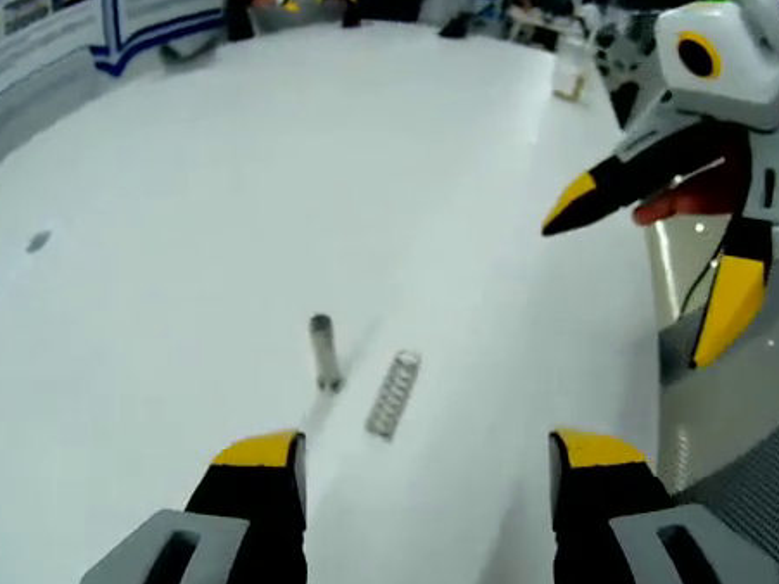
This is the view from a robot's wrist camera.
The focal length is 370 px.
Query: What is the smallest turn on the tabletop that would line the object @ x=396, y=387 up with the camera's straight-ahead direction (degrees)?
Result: 20 deg
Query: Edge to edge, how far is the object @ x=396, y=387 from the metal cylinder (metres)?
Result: 0.021 meters
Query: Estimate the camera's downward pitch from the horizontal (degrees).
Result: 48 deg
